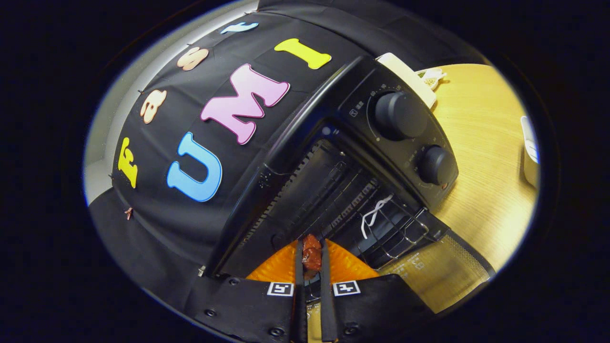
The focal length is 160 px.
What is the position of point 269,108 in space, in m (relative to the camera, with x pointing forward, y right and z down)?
(0.594, -0.171, -0.342)

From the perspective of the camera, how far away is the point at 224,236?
0.11m

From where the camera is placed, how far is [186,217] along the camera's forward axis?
2.129 feet

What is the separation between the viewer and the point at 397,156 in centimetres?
9.4

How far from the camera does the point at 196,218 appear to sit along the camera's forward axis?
2.187ft

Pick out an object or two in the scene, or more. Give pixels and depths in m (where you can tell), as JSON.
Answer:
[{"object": "light wooden table", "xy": [481, 166]}, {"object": "cream box", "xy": [410, 76]}, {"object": "white container", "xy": [530, 157]}, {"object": "wire rack", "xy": [395, 228]}, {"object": "small packet", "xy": [431, 76]}, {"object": "black toaster oven", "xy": [381, 138], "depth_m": 0.088}]

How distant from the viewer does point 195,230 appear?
0.67 m

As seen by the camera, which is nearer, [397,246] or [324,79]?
[397,246]

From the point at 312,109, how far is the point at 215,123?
2.285 feet

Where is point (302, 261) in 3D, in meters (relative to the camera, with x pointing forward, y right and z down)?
(0.095, -0.005, 0.067)

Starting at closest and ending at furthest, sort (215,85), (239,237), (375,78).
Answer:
(375,78) → (239,237) → (215,85)

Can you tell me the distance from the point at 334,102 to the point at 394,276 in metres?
0.12

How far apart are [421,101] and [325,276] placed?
0.15 metres

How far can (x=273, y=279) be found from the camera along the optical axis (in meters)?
0.07

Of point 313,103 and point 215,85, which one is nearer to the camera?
point 313,103

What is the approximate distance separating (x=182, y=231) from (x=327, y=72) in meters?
1.26

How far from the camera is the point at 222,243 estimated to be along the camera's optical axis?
0.12m

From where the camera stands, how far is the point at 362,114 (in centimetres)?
8.1
